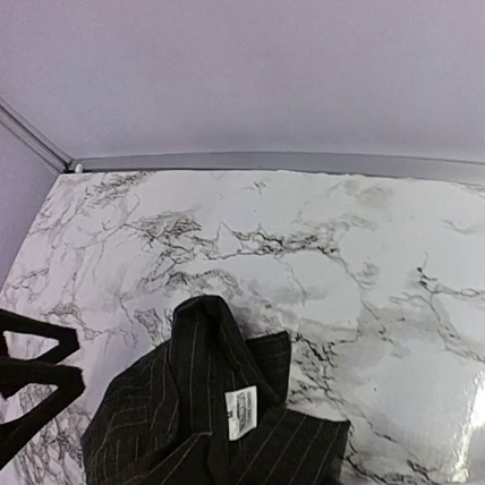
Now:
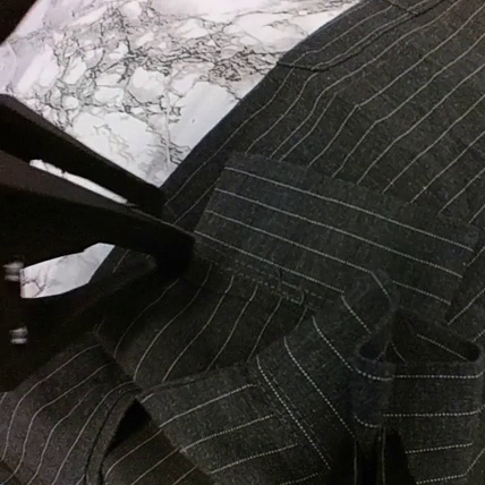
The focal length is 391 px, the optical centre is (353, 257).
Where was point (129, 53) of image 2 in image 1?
[59, 435]
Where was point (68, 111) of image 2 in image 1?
[38, 469]
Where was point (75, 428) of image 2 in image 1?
out of view
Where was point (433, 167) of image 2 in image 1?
out of view
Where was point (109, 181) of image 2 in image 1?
moved
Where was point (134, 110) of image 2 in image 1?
out of view
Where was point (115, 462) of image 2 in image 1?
out of view
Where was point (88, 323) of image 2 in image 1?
on the gripper
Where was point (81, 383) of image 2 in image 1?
out of view
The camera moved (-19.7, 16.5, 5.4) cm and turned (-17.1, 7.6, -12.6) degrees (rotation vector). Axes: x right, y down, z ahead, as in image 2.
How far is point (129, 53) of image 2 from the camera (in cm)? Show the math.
In image 1: (59, 435)
Lens distortion: too large to triangulate
Depth by eye ≈ 22.0 cm
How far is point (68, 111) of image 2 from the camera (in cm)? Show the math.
In image 1: (38, 469)
Lens distortion: too large to triangulate
Depth by eye ≈ 21.7 cm
